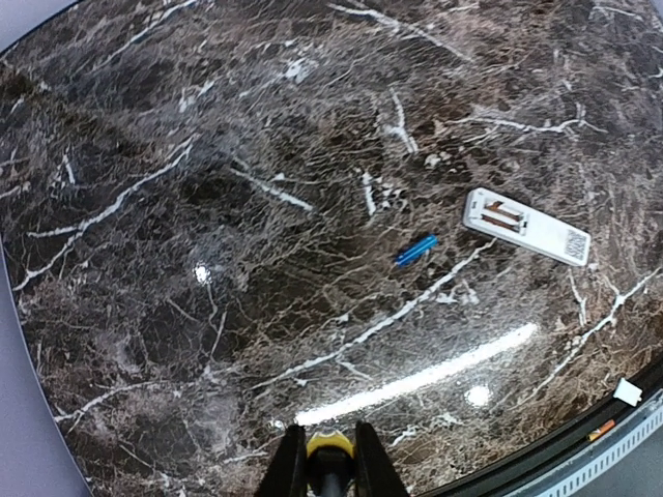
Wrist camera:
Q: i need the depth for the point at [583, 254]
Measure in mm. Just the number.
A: 299
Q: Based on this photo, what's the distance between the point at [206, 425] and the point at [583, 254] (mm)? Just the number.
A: 419
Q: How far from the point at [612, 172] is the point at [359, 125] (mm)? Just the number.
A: 318
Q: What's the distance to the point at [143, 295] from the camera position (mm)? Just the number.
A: 311
